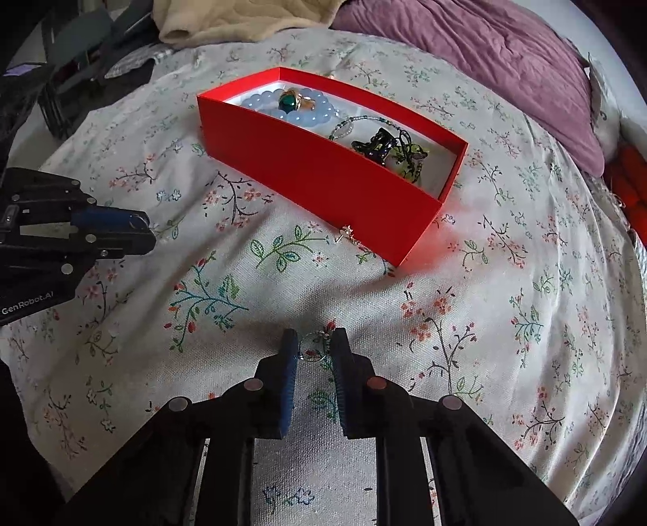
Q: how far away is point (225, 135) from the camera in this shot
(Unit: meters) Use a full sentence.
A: The range from the camera to point (225, 135) is 0.150 m.
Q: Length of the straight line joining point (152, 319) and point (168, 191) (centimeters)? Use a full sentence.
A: In the real scene, point (152, 319) and point (168, 191) are separated by 10.3 cm, point to point.
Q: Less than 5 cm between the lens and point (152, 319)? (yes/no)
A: No
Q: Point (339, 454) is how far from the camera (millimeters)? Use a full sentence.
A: Measured from the camera, point (339, 454) is 95 mm away.
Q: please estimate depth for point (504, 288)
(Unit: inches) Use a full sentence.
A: In this image, the depth of point (504, 288) is roughly 5.5 in.
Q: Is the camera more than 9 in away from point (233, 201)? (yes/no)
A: No
